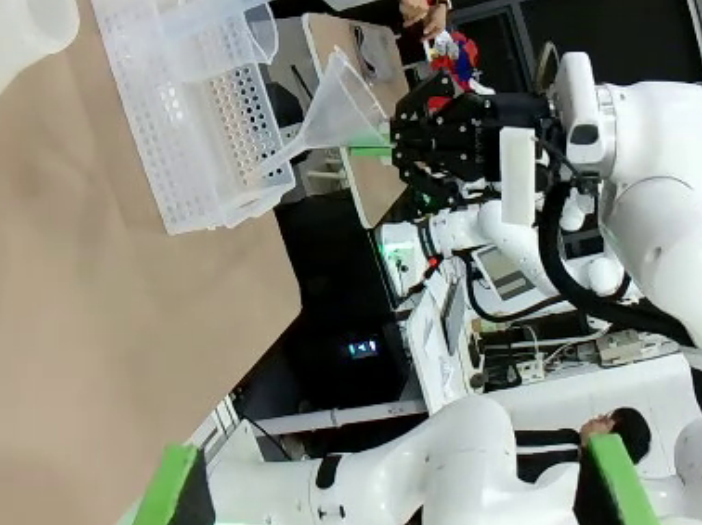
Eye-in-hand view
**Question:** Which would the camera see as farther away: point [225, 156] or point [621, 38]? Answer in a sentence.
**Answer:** Of point [225, 156] and point [621, 38], the more distant from the viewpoint is point [621, 38].

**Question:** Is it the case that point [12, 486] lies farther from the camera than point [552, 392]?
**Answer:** nope

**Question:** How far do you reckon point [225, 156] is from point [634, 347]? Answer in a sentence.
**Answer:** Taking depth into account, point [225, 156] and point [634, 347] are 418 cm apart.

